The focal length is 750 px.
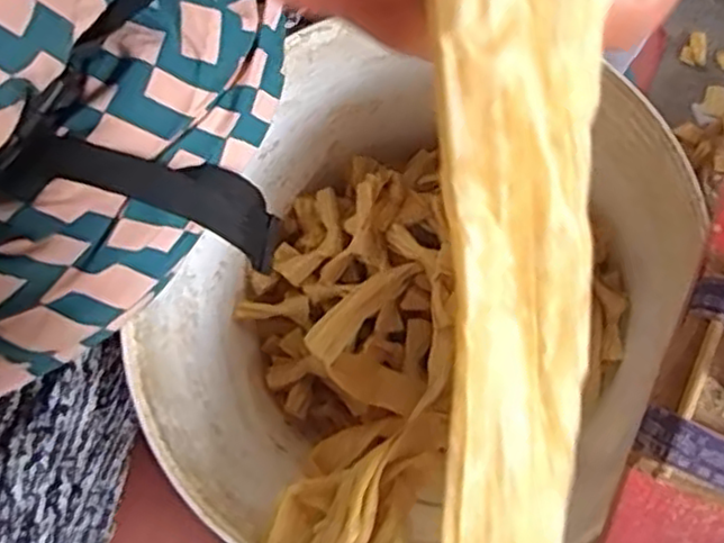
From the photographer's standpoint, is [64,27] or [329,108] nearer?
[64,27]

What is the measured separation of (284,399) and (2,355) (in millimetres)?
254

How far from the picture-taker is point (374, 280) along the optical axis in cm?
52.5

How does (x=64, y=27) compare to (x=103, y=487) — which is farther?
(x=103, y=487)

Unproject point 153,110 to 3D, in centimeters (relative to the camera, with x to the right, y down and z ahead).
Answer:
(-8.3, -6.7, 32.4)

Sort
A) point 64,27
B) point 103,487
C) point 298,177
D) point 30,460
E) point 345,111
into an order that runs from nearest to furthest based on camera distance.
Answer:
point 64,27
point 30,460
point 103,487
point 345,111
point 298,177

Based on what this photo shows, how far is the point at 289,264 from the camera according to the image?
0.552m

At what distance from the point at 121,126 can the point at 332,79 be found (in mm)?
167

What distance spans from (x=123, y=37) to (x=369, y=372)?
280 mm

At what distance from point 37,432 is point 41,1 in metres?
0.234

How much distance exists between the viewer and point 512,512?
12.1 cm

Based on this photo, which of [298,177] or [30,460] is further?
[298,177]

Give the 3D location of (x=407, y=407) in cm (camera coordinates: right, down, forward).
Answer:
(3.4, 9.0, 52.2)

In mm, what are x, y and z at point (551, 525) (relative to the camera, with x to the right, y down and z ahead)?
(32, 41, 124)

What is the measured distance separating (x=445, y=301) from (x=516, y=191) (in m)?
0.412

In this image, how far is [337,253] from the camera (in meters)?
0.546

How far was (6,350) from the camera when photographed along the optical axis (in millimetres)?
344

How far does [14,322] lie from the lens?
1.116 ft

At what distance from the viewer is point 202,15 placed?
32.7 centimetres

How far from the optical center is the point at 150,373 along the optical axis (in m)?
0.408

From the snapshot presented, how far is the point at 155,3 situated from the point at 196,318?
208 mm

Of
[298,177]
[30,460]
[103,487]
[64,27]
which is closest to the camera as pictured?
[64,27]

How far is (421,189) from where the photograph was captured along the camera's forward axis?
0.546 m
